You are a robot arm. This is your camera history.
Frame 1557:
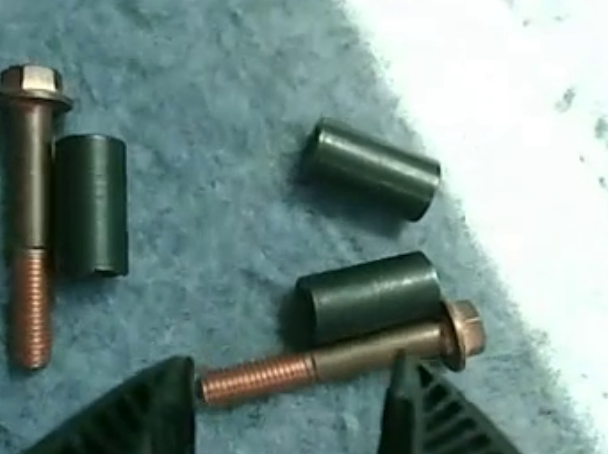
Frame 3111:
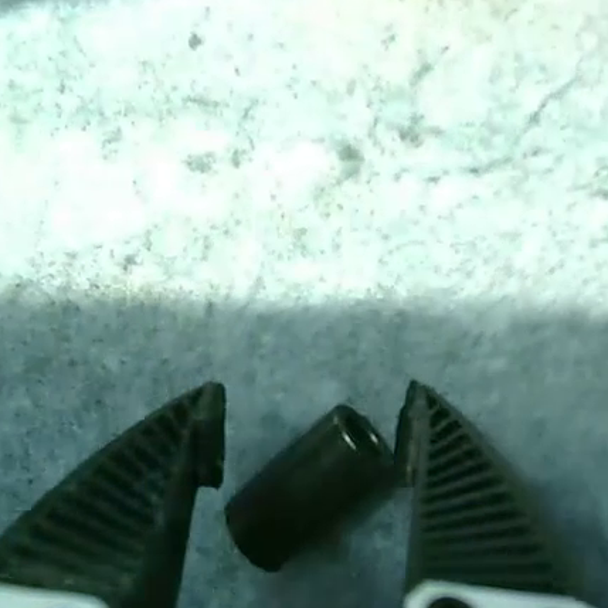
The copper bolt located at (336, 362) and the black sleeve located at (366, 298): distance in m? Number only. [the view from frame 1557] 0.018
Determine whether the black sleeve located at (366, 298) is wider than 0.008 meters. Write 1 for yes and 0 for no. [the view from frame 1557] 1
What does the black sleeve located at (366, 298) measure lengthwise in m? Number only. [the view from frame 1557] 0.036
